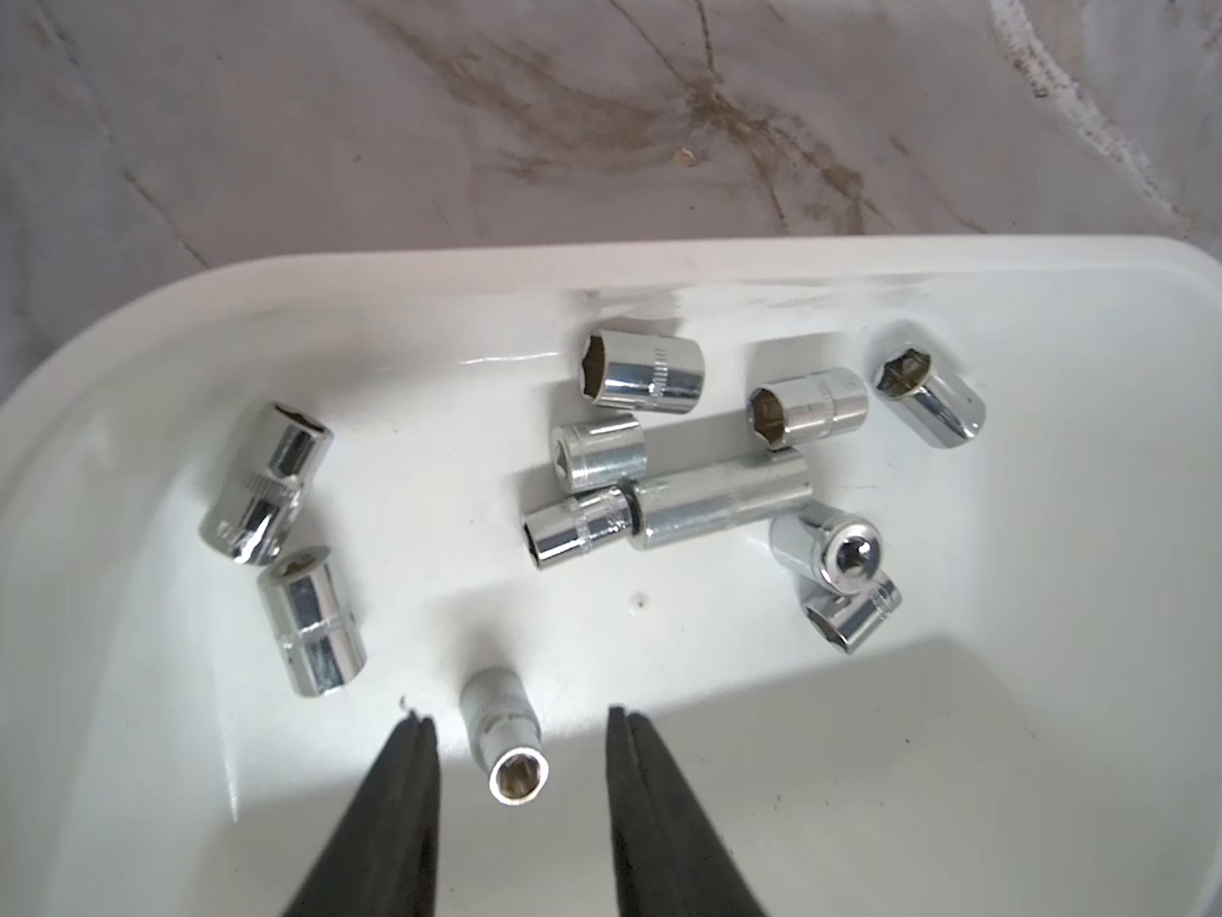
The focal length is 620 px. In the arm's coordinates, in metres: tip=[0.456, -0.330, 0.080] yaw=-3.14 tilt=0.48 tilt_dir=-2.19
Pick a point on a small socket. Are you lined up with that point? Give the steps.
Small socket: at (508, 740)
Spot straight below the gripper: (461, 601)
Error right in the picture: about 0.007 m
Error up in the picture: about -0.022 m
Picture right, in the arm's axes = (cos(yaw), sin(yaw)) = (cos(-3.14), sin(-3.14)) = (-1.000, -0.002)
Picture up, in the arm's axes = (-sin(yaw), cos(yaw)) = (0.002, -1.000)
Move = error right * picture right + error up * picture up = 0.007 * (-1.000, -0.002) + (-0.022) * (0.002, -1.000) = (-0.007, 0.022) m
Target = tip + move = (0.456, -0.330) + (-0.007, 0.022) = (0.449, -0.308) m
Distance to move = sqrt((-0.007)^2 + 0.022^2) = 0.023 m
Lined up (within 0.02 m)? 0.023 >= 0.02, so no
